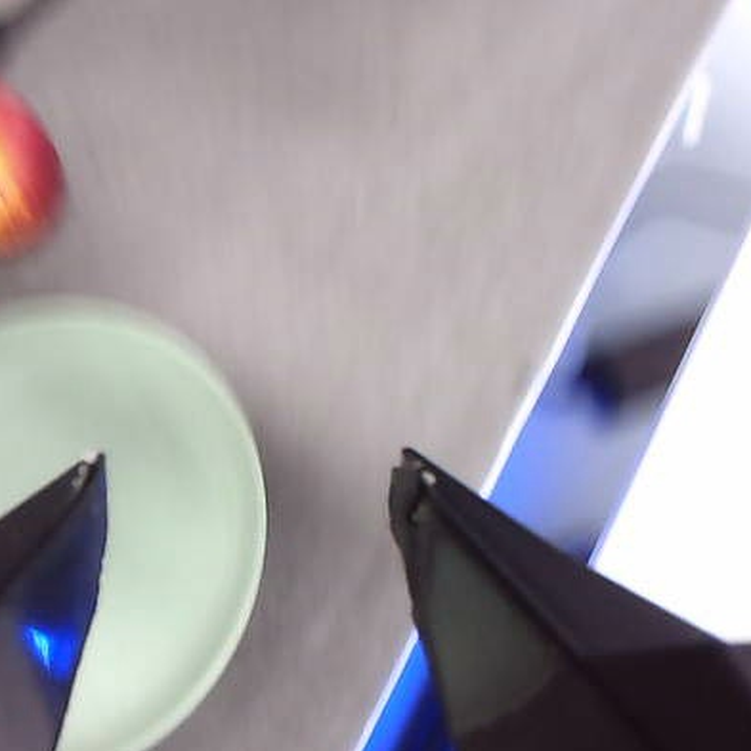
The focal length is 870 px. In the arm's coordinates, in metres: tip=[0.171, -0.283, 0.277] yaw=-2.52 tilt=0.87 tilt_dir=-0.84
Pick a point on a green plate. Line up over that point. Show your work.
Green plate: at (27, 388)
Spot straight below the gripper: (333, 675)
Gap right in the picture ≈ -0.145 m
Gap up in the picture ≈ 0.133 m
Picture right, in the arm's axes = (cos(yaw), sin(yaw)) = (cos(-2.52), sin(-2.52)) = (-0.813, -0.582)
Picture up, in the arm's axes = (-sin(yaw), cos(yaw)) = (0.582, -0.813)
Move = gap right × picture right + gap up × picture up = -0.145 × (-0.813, -0.582) + 0.133 × (0.582, -0.813) = (0.195, -0.024) m
Target = tip + move = (0.171, -0.283) + (0.195, -0.024) = (0.366, -0.307) m
Distance to move = √(0.195² + (-0.024)²) = 0.196 m
Already lined up (within 0.02 m)? 0.196 ≥ 0.02, so no
